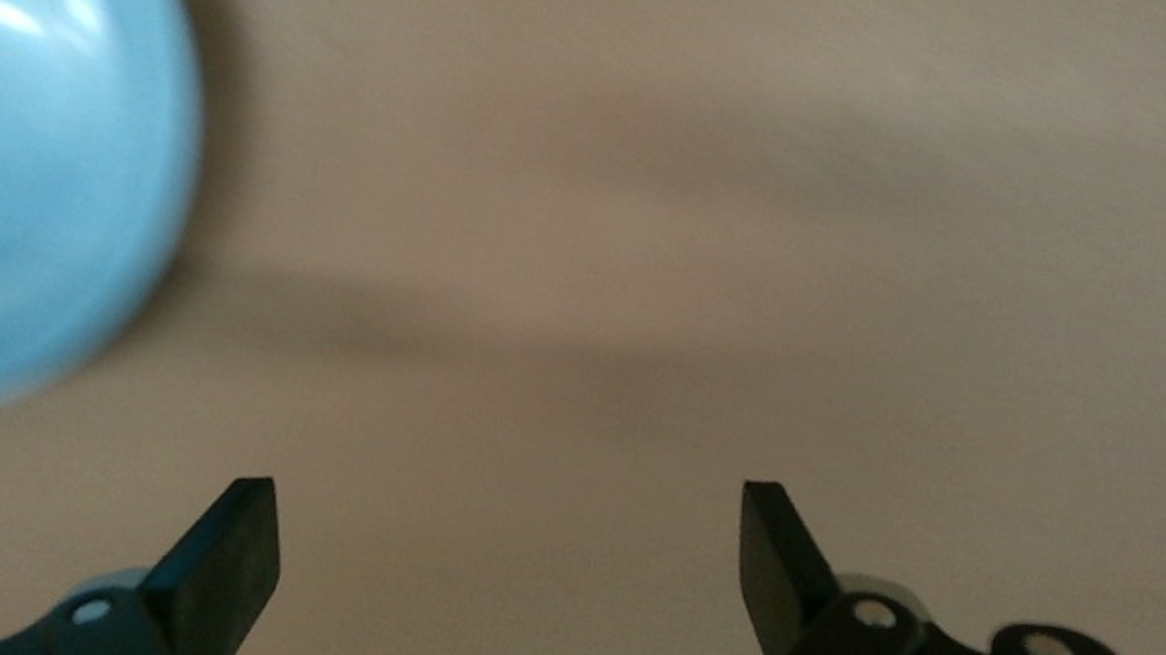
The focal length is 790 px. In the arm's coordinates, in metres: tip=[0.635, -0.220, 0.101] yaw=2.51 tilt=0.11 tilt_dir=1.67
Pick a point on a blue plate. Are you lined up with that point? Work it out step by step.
Blue plate: at (49, 61)
Where the gripper would land: (505, 357)
Error right in the picture ≈ -0.134 m
Error up in the picture ≈ 0.102 m
Picture right, in the arm's axes = (cos(yaw), sin(yaw)) = (cos(2.51), sin(2.51)) = (-0.807, 0.590)
Picture up, in the arm's axes = (-sin(yaw), cos(yaw)) = (-0.590, -0.807)
Move = error right × picture right + error up × picture up = -0.134 × (-0.807, 0.590) + 0.102 × (-0.590, -0.807) = (0.048, -0.161) m
Goal = tip + move = (0.635, -0.220) + (0.048, -0.161) = (0.683, -0.381) m
Distance to move = √(0.048² + (-0.161)²) = 0.168 m
Lined up (within 0.02 m)? 0.168 ≥ 0.02, so no
